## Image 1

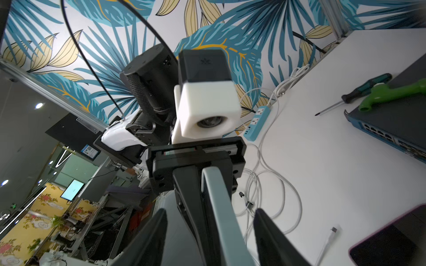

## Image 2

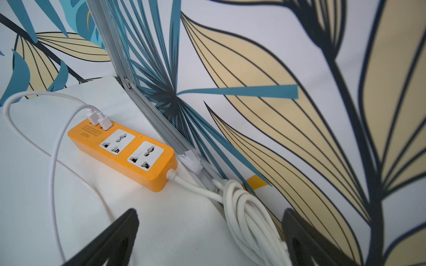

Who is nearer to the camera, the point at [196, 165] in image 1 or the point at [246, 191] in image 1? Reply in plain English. That would be the point at [196, 165] in image 1.
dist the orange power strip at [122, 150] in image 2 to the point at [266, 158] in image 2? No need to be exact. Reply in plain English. Looks like 7 inches.
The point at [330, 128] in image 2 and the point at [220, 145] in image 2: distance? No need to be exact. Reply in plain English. About 5 inches, straight-line.
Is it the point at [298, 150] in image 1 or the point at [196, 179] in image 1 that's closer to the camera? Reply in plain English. Pretty sure it's the point at [196, 179] in image 1.
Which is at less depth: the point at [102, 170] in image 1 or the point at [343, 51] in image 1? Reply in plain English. The point at [343, 51] in image 1 is closer.
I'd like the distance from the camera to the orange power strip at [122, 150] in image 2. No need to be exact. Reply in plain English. It's 8 inches away.
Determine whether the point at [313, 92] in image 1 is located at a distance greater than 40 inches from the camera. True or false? False
